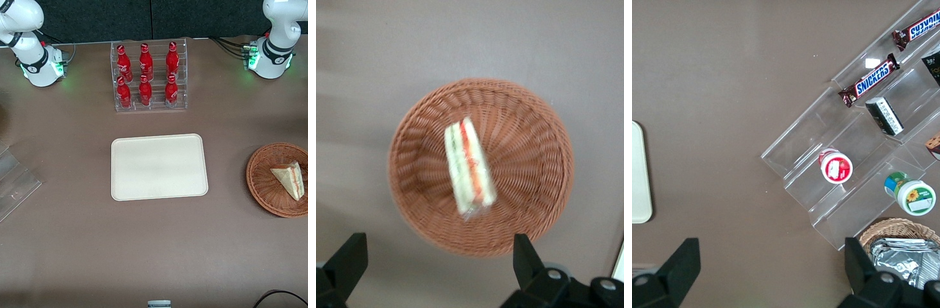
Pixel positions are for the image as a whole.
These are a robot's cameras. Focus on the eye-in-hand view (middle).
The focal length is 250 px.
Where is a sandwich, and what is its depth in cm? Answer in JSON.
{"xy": [468, 167], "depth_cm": 34.7}
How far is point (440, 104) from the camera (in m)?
0.391
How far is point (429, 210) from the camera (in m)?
0.450
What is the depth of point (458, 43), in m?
0.406
